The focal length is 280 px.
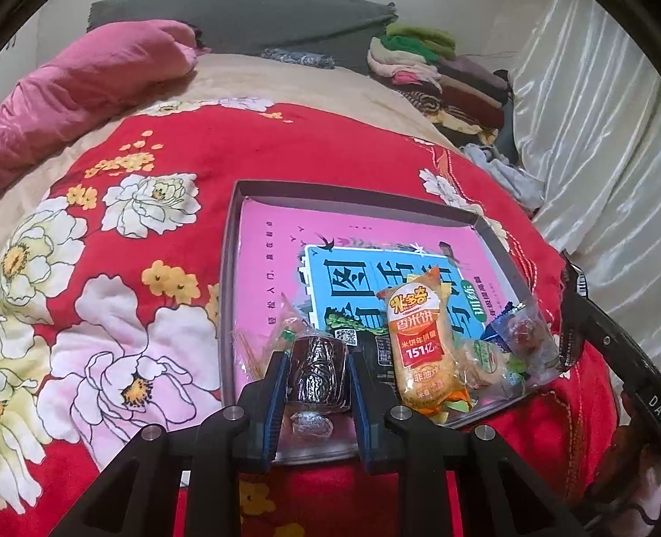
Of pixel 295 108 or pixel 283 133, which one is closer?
pixel 283 133

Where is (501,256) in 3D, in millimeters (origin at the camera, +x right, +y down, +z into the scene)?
(211, -19, 293)

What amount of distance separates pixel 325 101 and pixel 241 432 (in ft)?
2.550

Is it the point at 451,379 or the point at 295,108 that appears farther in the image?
the point at 295,108

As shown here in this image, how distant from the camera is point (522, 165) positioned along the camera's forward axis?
1365 millimetres

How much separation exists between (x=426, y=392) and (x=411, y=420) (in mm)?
67

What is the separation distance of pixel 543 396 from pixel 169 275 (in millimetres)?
347

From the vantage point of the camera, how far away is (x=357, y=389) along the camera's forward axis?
0.090 metres

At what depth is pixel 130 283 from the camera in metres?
0.156

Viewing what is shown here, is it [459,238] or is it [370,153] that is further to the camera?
[370,153]

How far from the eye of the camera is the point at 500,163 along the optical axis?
1.245 m

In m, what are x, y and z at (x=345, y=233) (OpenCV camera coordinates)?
(0.015, -0.034, 0.266)

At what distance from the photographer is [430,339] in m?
0.147

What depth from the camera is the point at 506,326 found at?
0.199m

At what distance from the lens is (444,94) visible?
1.337m

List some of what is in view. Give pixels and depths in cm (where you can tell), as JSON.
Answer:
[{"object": "orange rice-cracker pack", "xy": [420, 341], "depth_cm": 14.9}, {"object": "shallow grey box", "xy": [228, 270]}, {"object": "red floral bedspread", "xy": [102, 296], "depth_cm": 14.6}]

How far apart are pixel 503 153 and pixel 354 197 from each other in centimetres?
171.2

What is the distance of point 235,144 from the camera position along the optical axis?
33.7 cm
